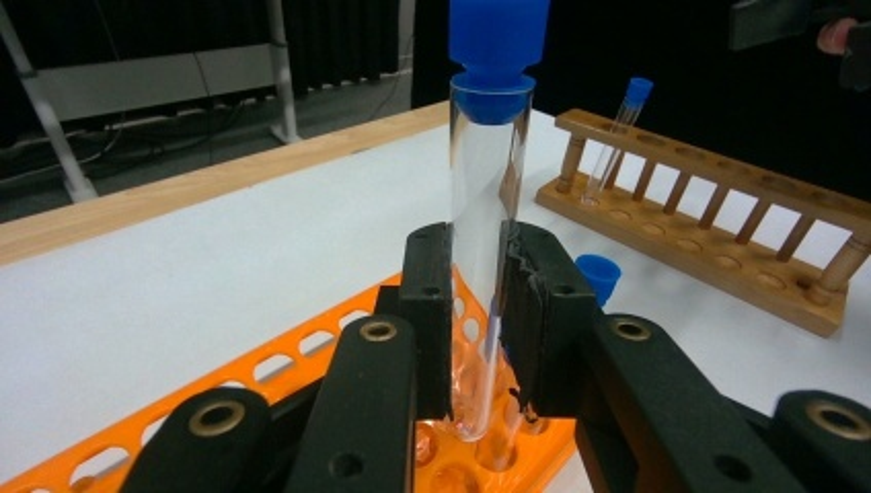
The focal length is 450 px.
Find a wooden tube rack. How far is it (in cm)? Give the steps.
Location: (796, 290)
Opposite edges: (684, 272), (722, 157)
Size in pixels = sqrt((722 - 684)**2 + (272 - 157)**2) = 121 px
True size ~ 9.1 cm
Depth = focal length * true size / size in pixels = 450 * 9.1 / 121 = 33.8 cm
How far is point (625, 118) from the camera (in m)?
0.35
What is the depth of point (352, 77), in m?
2.43
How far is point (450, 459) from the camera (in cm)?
17.1
